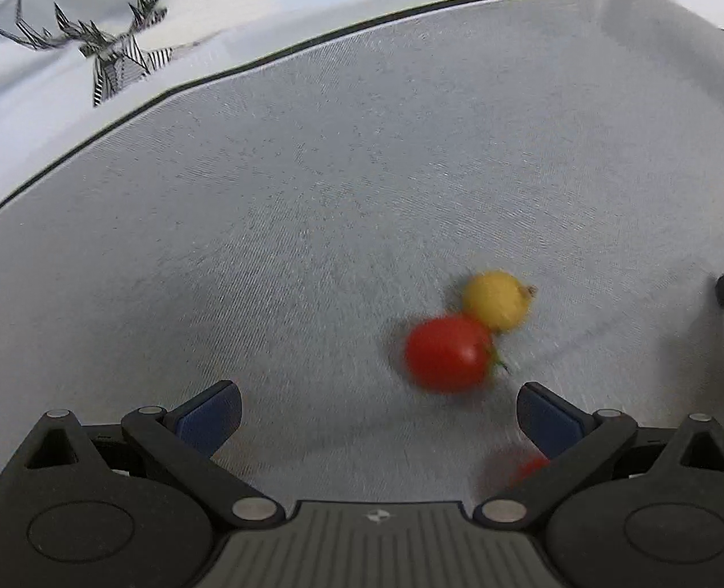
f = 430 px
[request] Estimate depth: the spot at (x=273, y=27). Use cm. Format: JSON
[reply] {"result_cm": 21.8}
[request] Between the spot at (x=661, y=277) and the spot at (x=566, y=43), which is nearer the lens? Format: JSON
[reply] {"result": "spot at (x=661, y=277)"}
[request] Report the depth value at the spot at (x=655, y=191). Use cm. Format: JSON
[reply] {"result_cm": 17.9}
[request] Is distance camera to the spot at (x=413, y=261) smaller than 8 cm? Format: JSON
[reply] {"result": false}
[request] how far apart the spot at (x=562, y=197) and the spot at (x=655, y=191)
Use cm. Format: JSON
[reply] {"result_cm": 5.9}
[request] Estimate how far the spot at (x=151, y=362) lies from the spot at (x=566, y=43) in the physical scene. Use cm. Format: JSON
[reply] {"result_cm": 28.8}
